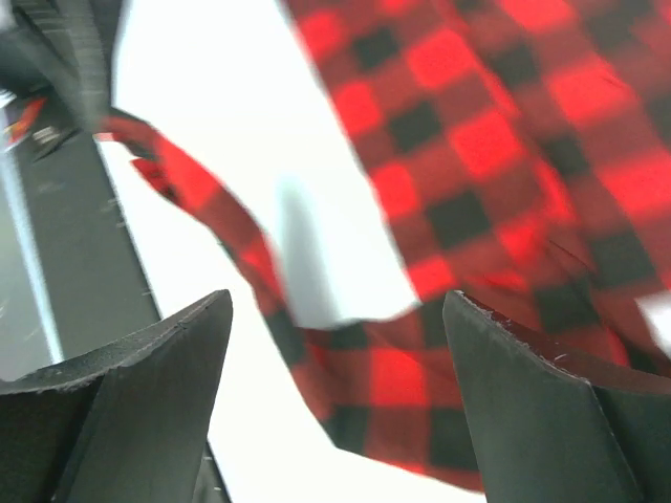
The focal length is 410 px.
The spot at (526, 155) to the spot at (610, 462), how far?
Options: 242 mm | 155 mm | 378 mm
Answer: 242 mm
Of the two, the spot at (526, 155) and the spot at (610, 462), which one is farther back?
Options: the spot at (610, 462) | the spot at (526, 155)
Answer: the spot at (526, 155)
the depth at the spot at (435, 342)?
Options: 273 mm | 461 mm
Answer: 273 mm
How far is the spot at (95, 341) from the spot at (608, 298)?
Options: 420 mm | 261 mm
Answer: 420 mm
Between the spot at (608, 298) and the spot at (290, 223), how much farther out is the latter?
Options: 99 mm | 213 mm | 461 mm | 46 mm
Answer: 99 mm
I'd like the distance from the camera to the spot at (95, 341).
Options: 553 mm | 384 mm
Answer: 384 mm
